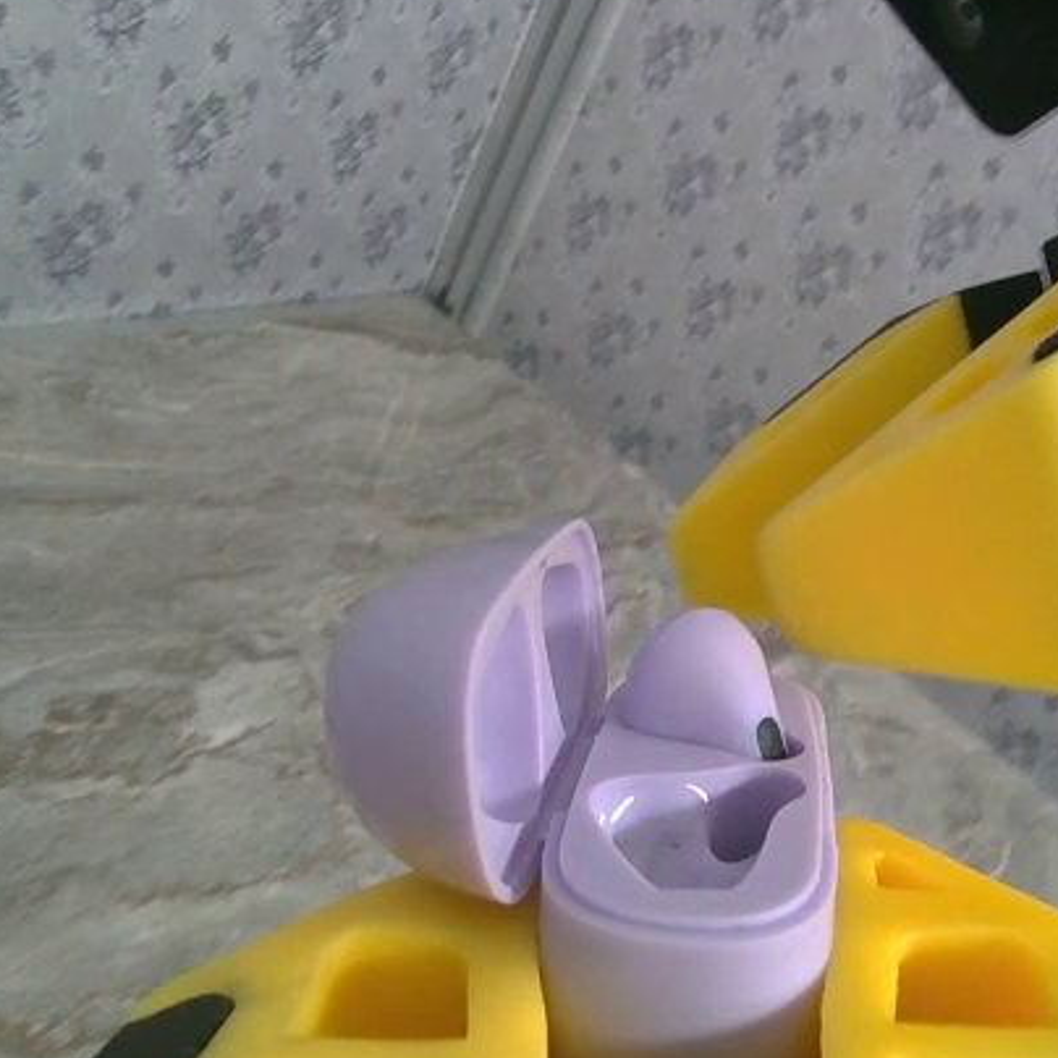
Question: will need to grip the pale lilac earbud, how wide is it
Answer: ~1.2 centimeters

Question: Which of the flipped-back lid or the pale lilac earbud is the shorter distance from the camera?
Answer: the flipped-back lid

